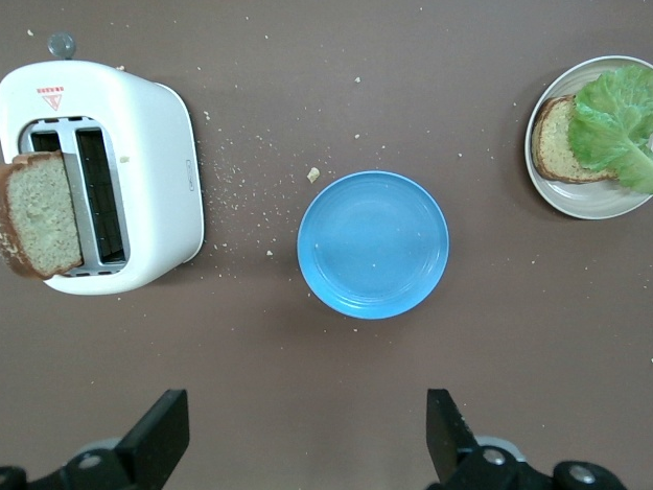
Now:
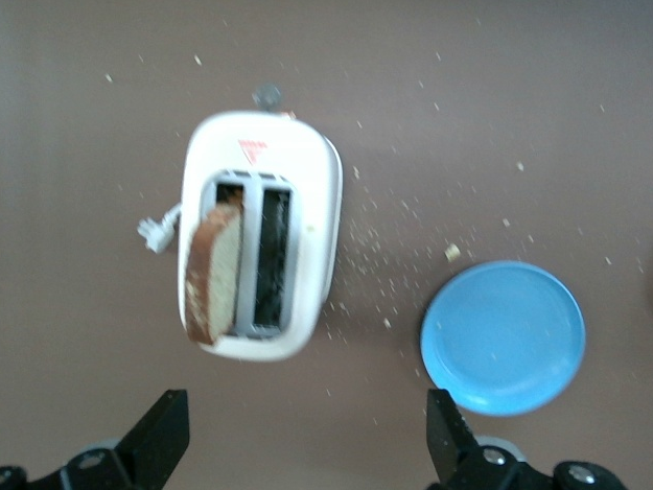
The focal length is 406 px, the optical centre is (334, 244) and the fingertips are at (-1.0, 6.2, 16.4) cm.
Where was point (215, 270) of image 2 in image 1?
[23, 206]
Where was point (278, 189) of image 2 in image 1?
[90, 129]
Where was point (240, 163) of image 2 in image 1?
[45, 111]
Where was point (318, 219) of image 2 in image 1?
[131, 150]
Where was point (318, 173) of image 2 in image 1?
[119, 106]
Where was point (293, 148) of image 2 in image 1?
[89, 87]
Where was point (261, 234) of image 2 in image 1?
[87, 175]
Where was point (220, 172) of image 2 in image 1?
[31, 123]
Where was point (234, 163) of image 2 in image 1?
[40, 112]
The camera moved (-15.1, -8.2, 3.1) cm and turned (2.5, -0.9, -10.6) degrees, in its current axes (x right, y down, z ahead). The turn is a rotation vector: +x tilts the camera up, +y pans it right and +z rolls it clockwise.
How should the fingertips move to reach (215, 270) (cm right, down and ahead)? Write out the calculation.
Match in image 1: (23, 206)
Lens distortion: small
Corrected for the turn = (23, 206) rotated by (-2.5, 0.9, 10.6) degrees = (45, 169)
Disparity in x = 45 - 215 = -170 px
Pixels from centre = 45 - 334 = -289 px
Depth = (focal length · move right - pixels from centre · move ahead) / disparity = (406 · (-15.1) - (-289) · 3.1) / (-170) = (-6130.6 - (-895.9)) / (-170) = -5234.7 / (-170) = 30.8 cm
Right of the camera = (x - centre x) · depth / focal length = (215 - 334) · 30.8 / 406 = -9.0 cm
Down from the camera = (y - centre y) · depth / focal length = (270 - 244) · 30.8 / 406 = 2.0 cm
Offset = (right, down, depth) - fingertips = (-9.0, 2.0, 30.8) - (-1.0, 6.2, 16.4) = (-8.0, -4.2, 14.4) cm
Between the fingers? no
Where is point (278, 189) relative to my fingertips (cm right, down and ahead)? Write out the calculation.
Match in image 1: (90, 129)
Lens distortion: small
Corrected for the turn = (90, 129) rotated by (-2.5, 0.9, 10.6) degrees = (125, 108)
Disparity in x = 125 - 278 = -153 px
Pixels from centre = 125 - 334 = -209 px
Depth = (focal length · move right - pixels from centre · move ahead) / disparity = (406 · (-15.1) - (-209) · 3.1) / (-153) = (-6130.6 - (-647.9)) / (-153) = -5482.7 / (-153) = 35.8 cm
Right of the camera = (x - centre x) · depth / focal length = (278 - 334) · 35.8 / 406 = -4.9 cm
Down from the camera = (y - centre y) · depth / focal length = (189 - 244) · 35.8 / 406 = -4.8 cm
Offset = (right, down, depth) - fingertips = (-4.9, -4.8, 35.8) - (-1.0, 6.2, 16.4) = (-3.9, -11.0, 19.4) cm
Between the fingers? no
